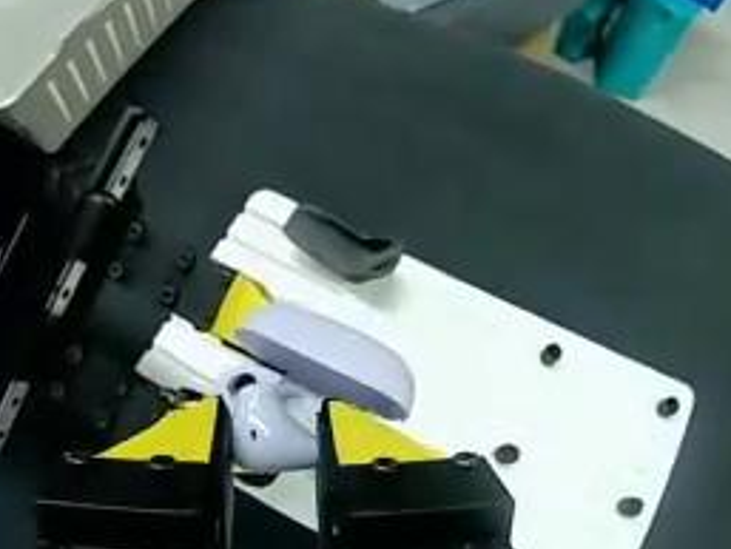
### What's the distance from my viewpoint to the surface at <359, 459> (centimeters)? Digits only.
9.6

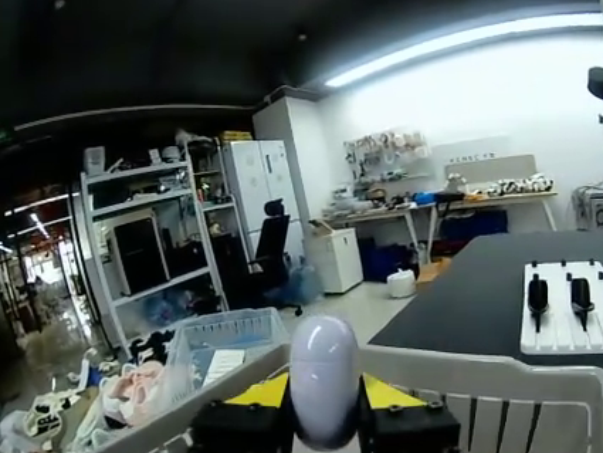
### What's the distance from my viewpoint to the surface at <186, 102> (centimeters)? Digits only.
375.0

